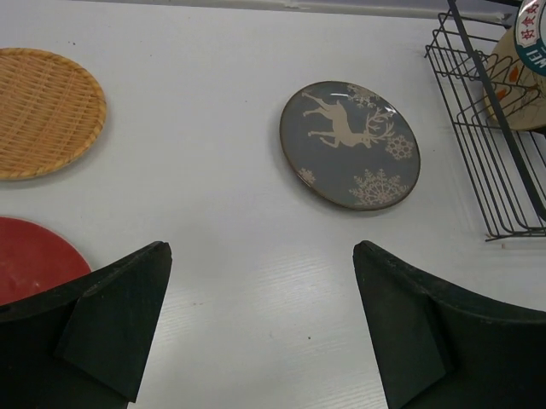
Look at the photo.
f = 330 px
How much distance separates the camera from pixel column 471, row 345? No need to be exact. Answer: Roughly 6 cm.
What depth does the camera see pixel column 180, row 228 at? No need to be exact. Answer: Pixel column 180, row 228 sits about 38 cm away.
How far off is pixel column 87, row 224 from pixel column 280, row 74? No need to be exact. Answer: Just about 34 cm.
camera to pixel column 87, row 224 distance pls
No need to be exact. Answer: Depth: 36 cm.
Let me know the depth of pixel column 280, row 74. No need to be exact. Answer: About 51 cm.
